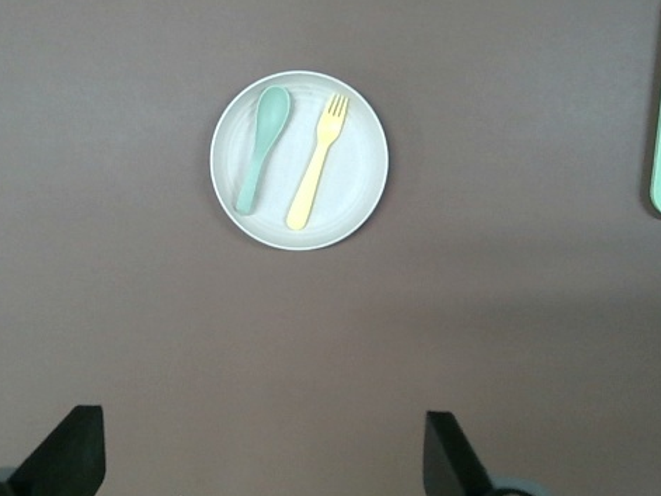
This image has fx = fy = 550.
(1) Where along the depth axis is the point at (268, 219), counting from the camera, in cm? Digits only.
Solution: 63.6
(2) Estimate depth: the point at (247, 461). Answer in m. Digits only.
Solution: 0.682
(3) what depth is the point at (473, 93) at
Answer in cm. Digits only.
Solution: 62.6
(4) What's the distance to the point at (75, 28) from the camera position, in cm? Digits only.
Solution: 60.2
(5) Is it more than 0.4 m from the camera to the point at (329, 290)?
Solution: yes
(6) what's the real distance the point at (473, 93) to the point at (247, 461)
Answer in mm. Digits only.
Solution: 521
